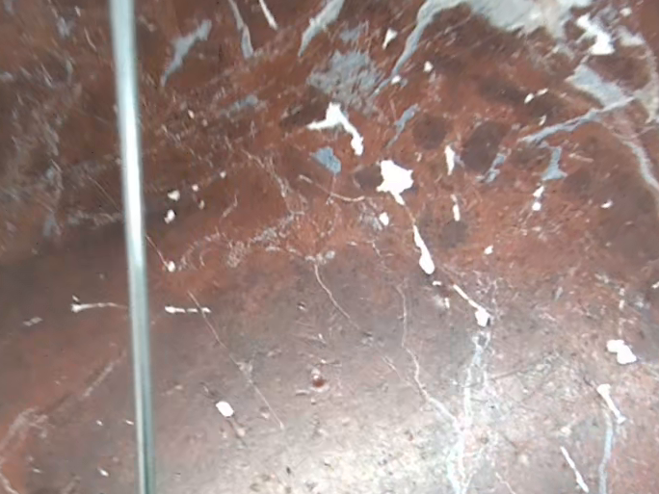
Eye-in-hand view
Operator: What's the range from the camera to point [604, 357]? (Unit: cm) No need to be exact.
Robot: It's 22 cm away.
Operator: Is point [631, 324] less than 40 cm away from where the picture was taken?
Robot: Yes
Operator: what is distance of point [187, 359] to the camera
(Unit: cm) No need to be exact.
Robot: 20 cm, roughly.
